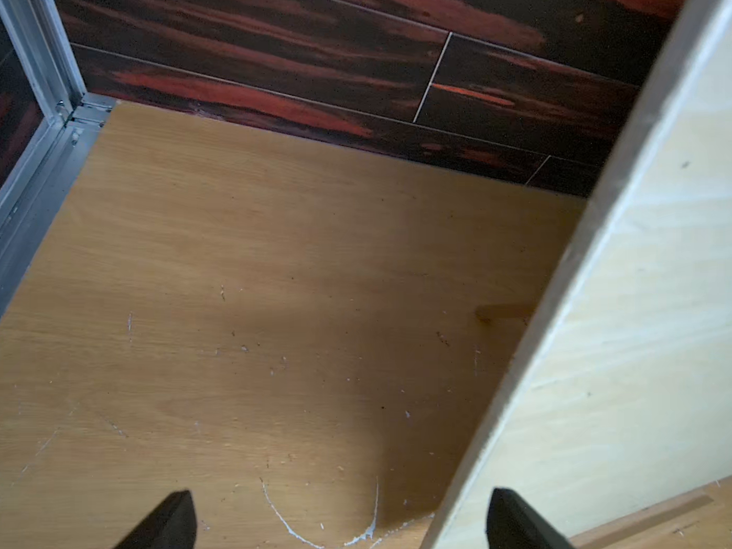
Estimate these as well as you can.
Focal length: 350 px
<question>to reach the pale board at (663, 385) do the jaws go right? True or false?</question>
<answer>True.</answer>
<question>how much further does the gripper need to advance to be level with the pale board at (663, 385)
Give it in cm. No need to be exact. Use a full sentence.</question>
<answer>The fingertips would draw even with the pale board at (663, 385) after a forward move of 6 cm.</answer>
